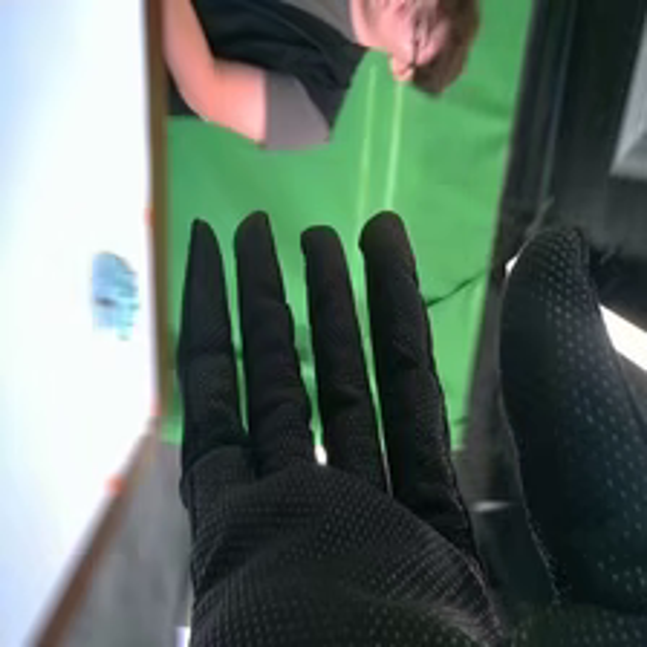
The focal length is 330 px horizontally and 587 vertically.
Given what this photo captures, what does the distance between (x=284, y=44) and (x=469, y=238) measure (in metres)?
0.989

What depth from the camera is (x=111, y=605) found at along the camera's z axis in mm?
1605

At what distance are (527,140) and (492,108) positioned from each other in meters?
1.593

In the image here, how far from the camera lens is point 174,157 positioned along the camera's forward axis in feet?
4.254

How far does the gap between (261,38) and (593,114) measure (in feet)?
7.671

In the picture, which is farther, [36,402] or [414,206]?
[414,206]

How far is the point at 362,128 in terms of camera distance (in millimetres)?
1322

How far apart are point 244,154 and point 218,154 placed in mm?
103

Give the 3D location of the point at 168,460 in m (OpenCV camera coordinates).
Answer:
(-1.078, 0.536, 2.220)

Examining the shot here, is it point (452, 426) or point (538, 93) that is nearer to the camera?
point (452, 426)

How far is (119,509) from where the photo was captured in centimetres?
33.3

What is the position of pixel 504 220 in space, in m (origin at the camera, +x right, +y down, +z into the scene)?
(1.513, -0.482, 2.771)

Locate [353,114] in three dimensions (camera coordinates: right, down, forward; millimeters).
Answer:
(109, -468, 1309)

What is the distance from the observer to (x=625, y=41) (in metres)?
1.904

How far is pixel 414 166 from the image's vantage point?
1362 mm

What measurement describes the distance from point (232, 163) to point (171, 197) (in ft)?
0.861

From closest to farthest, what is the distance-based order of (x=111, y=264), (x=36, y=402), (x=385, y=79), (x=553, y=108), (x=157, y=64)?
1. (x=36, y=402)
2. (x=111, y=264)
3. (x=157, y=64)
4. (x=385, y=79)
5. (x=553, y=108)

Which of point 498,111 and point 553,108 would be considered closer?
point 498,111

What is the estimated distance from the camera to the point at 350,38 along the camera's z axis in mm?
801

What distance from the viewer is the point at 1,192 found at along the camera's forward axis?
188 mm

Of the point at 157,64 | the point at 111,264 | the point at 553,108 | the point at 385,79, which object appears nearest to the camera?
the point at 111,264

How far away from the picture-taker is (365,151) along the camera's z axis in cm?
134.0

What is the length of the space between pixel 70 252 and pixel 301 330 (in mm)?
1197
